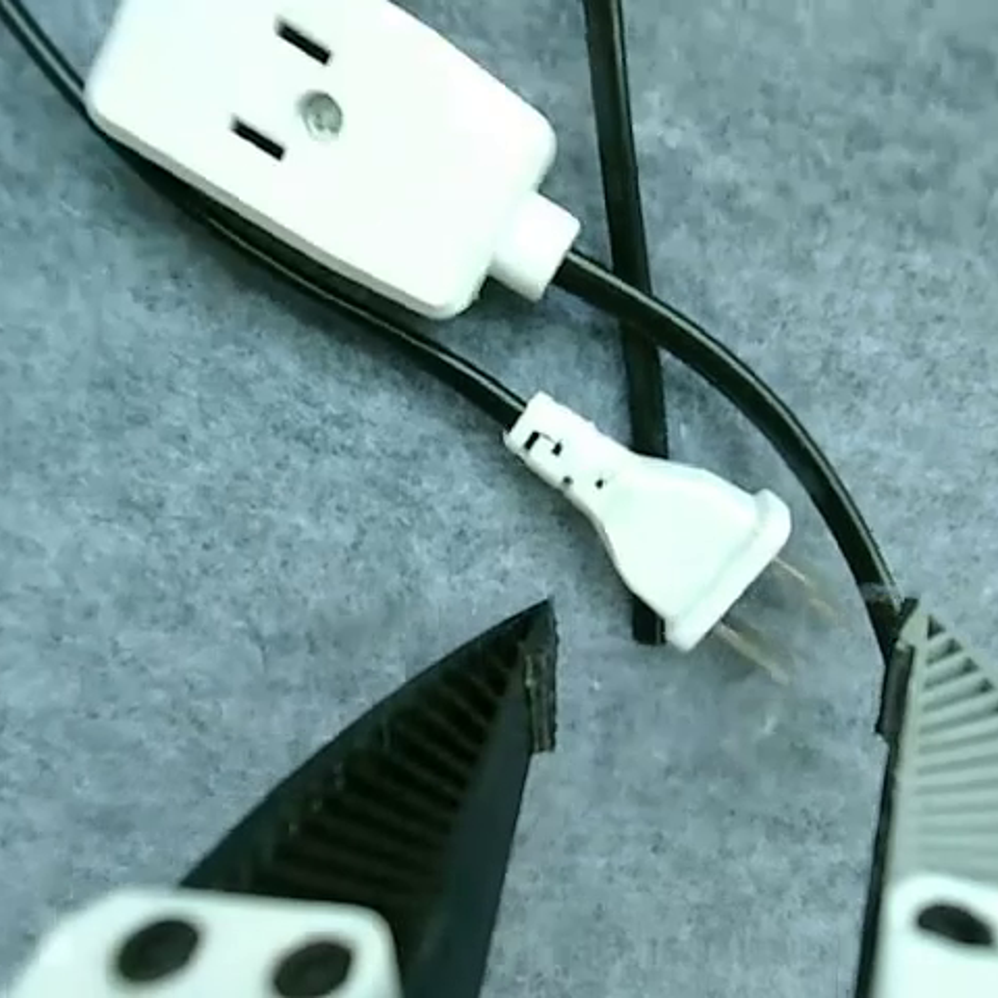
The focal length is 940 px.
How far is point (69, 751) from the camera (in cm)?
15.4
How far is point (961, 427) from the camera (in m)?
0.134
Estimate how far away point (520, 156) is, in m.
0.111
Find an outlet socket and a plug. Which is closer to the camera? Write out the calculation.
Outlet socket: pixel (325, 148), depth ≈ 10.9 cm
Plug: pixel (670, 543), depth ≈ 13.0 cm
Compare the depths: 10.9 < 13.0
Closer: outlet socket
